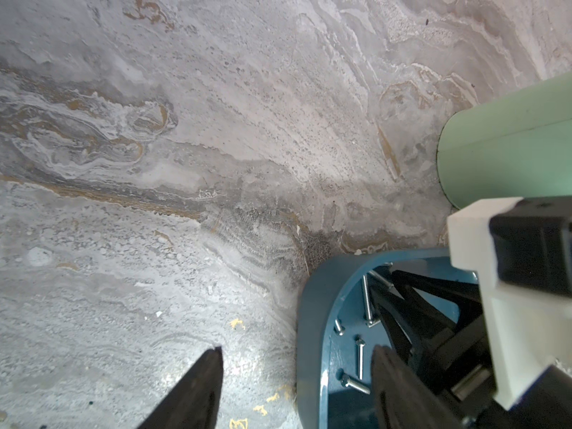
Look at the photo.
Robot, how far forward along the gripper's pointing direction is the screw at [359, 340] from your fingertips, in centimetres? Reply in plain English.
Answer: I'd say 8.1 cm.
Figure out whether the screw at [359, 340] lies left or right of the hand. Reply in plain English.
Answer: For the screw at [359, 340], it's right.
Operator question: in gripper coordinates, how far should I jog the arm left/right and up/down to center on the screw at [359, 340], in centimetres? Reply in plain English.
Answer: It's 5.4 cm to the right and 9.6 cm down.
